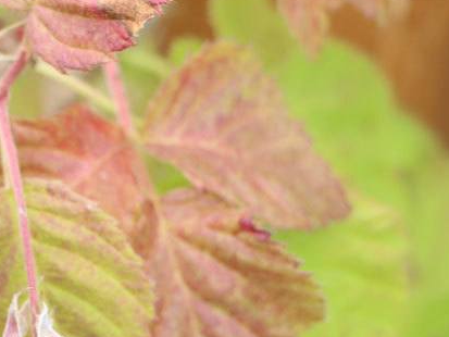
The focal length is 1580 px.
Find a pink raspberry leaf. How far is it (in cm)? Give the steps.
Location: (240, 140)
Edges: (171, 75), (332, 221)
Size in pixels = sqrt((332 - 171)**2 + (221 - 75)**2) = 217 px
Actual size ~ 2.9 cm
Distance = focal length * actual size / size in pixels = 1580 * 2.9 / 217 = 21.1 cm
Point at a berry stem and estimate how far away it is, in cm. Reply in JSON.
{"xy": [19, 197], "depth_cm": 18.7}
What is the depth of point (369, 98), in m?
0.269
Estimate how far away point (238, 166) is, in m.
0.210
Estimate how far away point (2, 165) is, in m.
0.193
